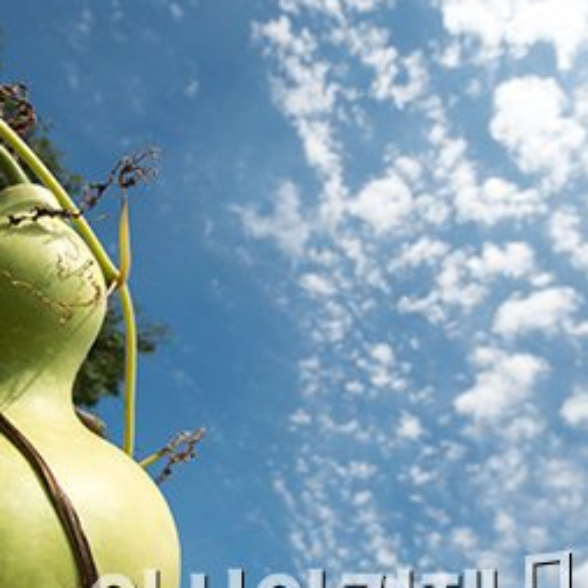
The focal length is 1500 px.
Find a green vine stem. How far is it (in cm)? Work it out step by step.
Location: (128, 333)
Edge pixels: (122, 191), (131, 456)
Size in pixels = sqrt((131 - 122)**2 + (456 - 191)**2) = 265 px
True size ~ 14.3 cm
Distance = focal length * true size / size in pixels = 1500 * 14.3 / 265 = 80.9 cm
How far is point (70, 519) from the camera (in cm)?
66.3
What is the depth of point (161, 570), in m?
0.709
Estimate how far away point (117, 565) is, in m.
0.678
